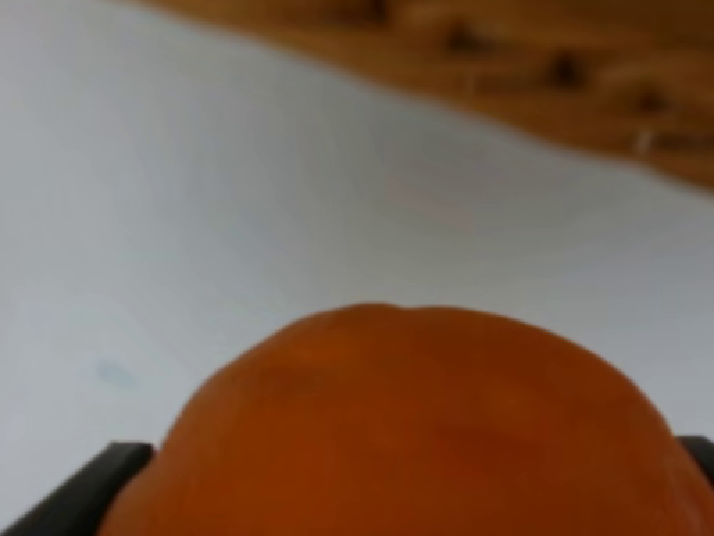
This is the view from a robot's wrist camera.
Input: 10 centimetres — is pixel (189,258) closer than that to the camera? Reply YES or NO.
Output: NO
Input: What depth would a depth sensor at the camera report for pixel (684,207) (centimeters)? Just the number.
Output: 17.0
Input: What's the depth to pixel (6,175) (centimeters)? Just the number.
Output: 16.5
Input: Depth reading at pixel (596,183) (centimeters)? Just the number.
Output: 16.8
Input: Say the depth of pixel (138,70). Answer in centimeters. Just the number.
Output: 15.8
